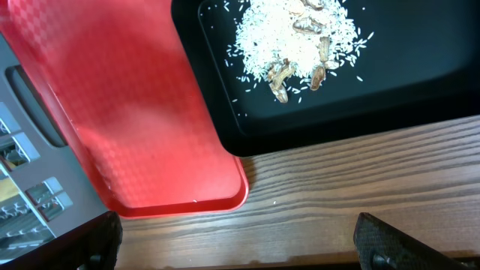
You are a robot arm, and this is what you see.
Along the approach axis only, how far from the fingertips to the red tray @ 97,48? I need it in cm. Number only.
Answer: 28.0
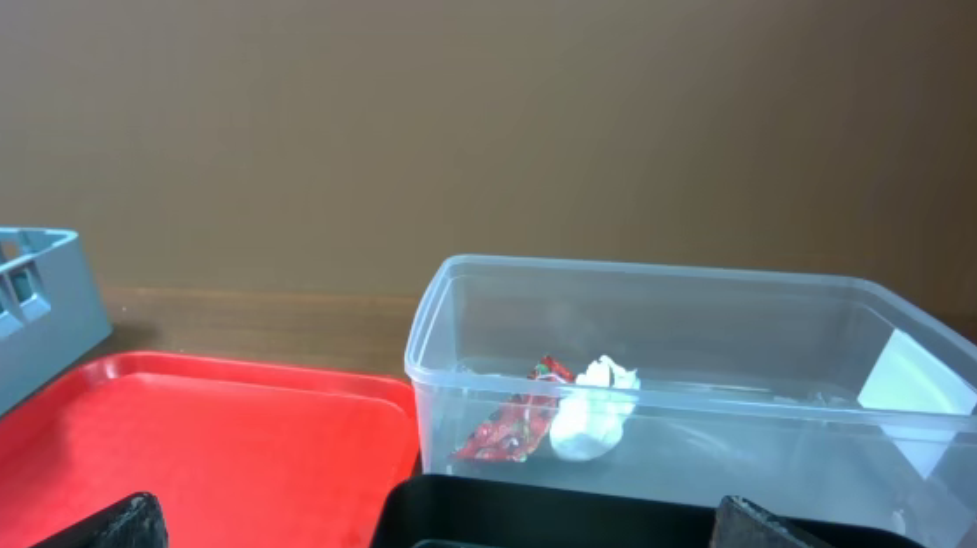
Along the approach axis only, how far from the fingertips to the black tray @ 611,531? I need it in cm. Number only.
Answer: 15.6
